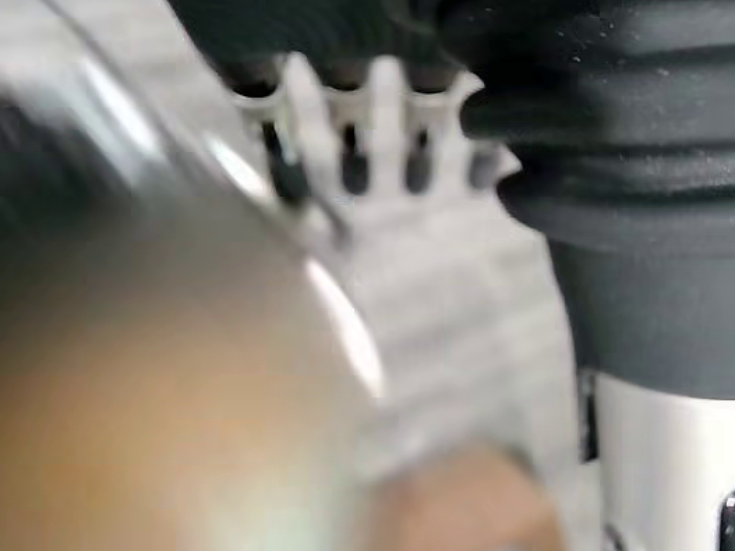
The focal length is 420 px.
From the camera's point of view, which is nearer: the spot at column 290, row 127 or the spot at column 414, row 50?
The spot at column 414, row 50.
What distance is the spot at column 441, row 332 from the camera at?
Around 26.5 inches.
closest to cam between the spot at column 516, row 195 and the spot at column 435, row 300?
The spot at column 516, row 195.
